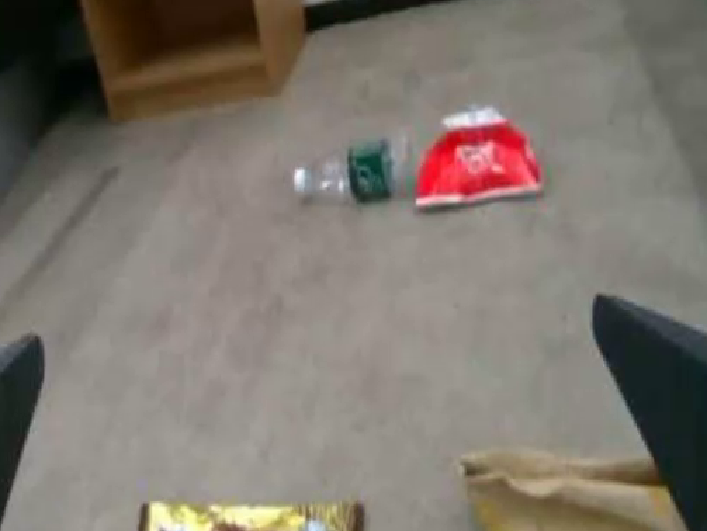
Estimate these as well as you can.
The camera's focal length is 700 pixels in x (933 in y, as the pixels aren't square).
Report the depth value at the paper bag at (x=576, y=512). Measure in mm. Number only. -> 544
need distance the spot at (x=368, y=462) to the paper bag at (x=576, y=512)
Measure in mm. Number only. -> 194
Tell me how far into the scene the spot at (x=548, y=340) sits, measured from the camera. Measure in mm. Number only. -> 744
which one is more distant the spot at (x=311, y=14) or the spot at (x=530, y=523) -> spot at (x=311, y=14)
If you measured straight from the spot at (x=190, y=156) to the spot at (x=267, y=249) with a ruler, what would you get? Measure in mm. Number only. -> 387
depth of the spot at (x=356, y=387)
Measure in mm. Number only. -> 745
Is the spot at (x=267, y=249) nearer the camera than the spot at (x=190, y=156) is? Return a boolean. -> True
